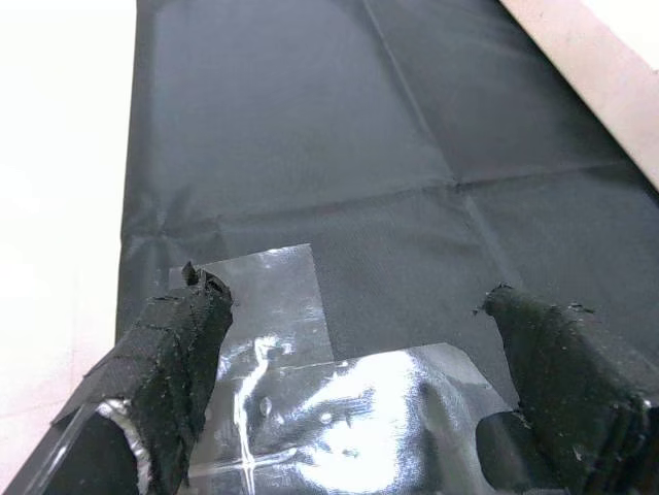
What's the distance from my viewpoint to pixel (175, 103) (millimeters)? Tell me briefly. Roughly 256 mm from the viewpoint.
What's the distance from my viewpoint to pixel (475, 242) (millimeters)? Tell me briefly. Roughly 207 mm from the viewpoint.
What's the distance from my viewpoint to pixel (536, 289) (millimeters)? Tell me briefly. Roughly 194 mm from the viewpoint.
What's the distance from my viewpoint to pixel (581, 219) (millimeters)? Tell me briefly. Roughly 216 mm from the viewpoint.
What's the distance from my viewpoint to pixel (435, 195) (millimeters)? Tell me briefly. Roughly 222 mm from the viewpoint.
What's the distance from my viewpoint to pixel (308, 195) (millimeters)? Tell me briefly. Roughly 221 mm from the viewpoint.
Checking: how far is pixel (278, 373) from my camera right now (millimeters)? Tell me briefly. Approximately 166 mm.
Measure how far pixel (278, 373) and pixel (475, 242) are from each other. Give it in millimeters. Tell me briefly. Estimated: 112 mm.
